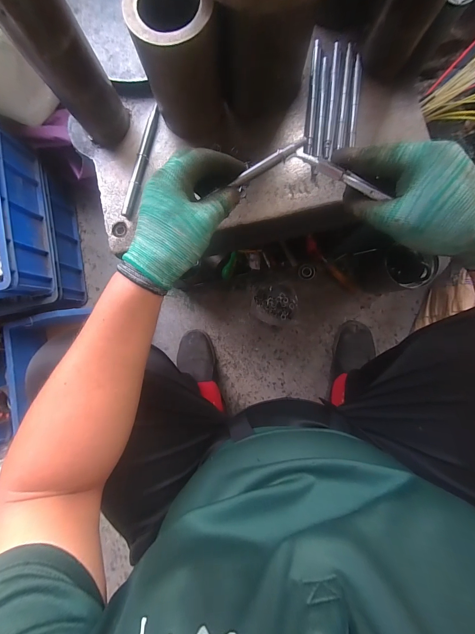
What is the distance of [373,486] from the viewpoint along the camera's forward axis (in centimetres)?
28.4

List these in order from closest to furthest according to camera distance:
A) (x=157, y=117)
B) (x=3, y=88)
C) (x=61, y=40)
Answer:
1. (x=61, y=40)
2. (x=157, y=117)
3. (x=3, y=88)

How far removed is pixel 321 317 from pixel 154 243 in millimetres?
646

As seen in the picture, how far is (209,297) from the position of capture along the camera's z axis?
0.807 meters

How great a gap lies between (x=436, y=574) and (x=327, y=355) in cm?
61.7

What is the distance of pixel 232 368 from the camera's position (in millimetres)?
808

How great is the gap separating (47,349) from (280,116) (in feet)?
1.498

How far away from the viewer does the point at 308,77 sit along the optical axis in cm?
36.3

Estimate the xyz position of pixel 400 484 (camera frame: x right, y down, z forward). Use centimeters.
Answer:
(15.5, 15.7, 28.2)

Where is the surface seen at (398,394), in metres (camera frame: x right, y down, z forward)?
(0.250, 0.117, 0.450)

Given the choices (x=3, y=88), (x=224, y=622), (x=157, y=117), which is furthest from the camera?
(x=3, y=88)

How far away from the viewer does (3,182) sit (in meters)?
0.543

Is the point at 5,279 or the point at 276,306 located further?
the point at 276,306

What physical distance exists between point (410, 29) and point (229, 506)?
1.859 ft

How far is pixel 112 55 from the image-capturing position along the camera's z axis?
34.7 centimetres

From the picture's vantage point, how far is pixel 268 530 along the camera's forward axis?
27.0cm

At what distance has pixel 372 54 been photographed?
13.32 inches

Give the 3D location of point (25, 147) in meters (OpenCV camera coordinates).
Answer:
(-0.519, -0.417, 0.617)

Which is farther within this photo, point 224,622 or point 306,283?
point 306,283

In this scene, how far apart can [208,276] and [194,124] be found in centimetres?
48.9

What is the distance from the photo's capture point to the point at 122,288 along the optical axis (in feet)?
0.841

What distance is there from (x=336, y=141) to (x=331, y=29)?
169 millimetres

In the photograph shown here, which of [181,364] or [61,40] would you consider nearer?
[61,40]
